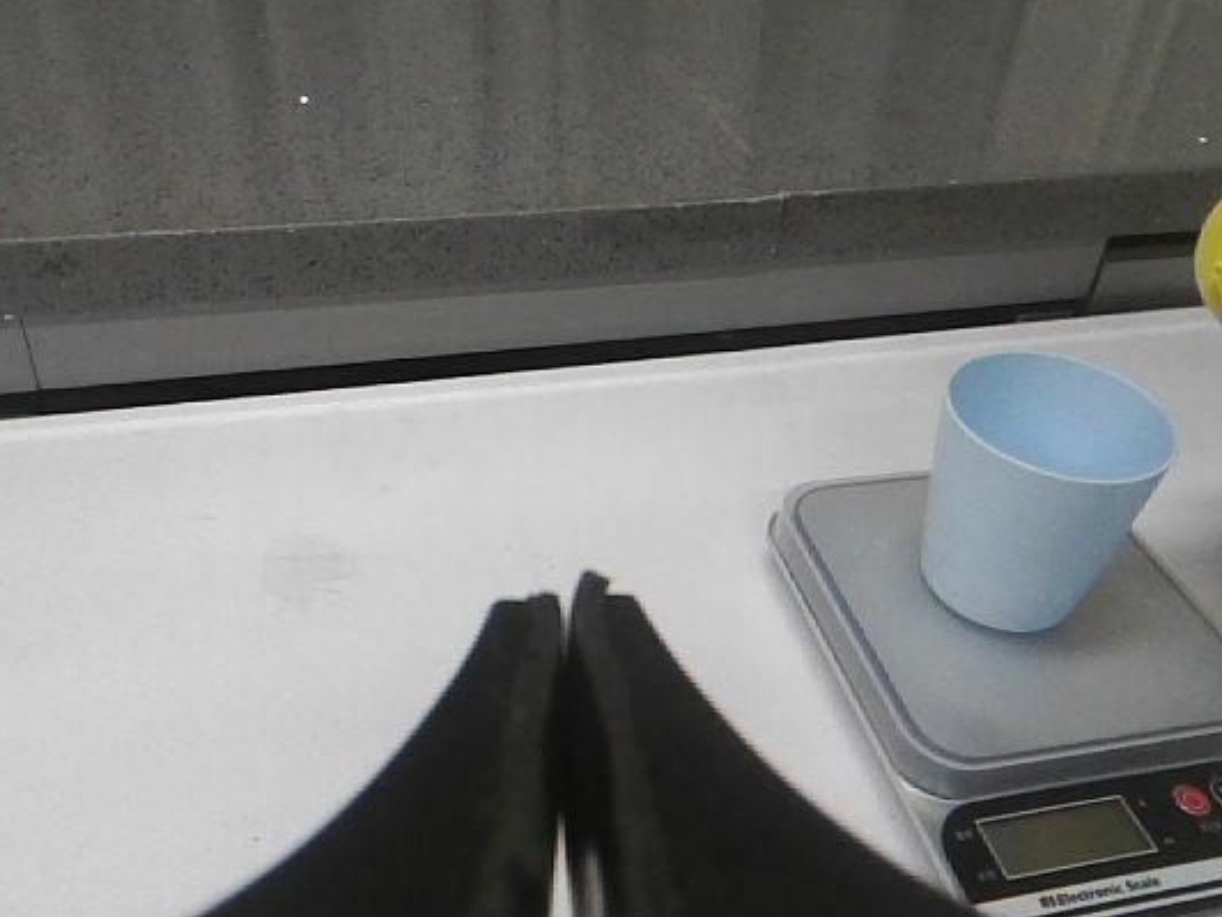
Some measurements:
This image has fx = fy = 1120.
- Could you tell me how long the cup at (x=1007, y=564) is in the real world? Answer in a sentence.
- It comes to about 4.0 in.
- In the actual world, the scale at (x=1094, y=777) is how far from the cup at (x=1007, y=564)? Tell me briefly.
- Just about 3.0 in.
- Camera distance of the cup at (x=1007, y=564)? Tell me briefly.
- About 15.5 in from the camera.
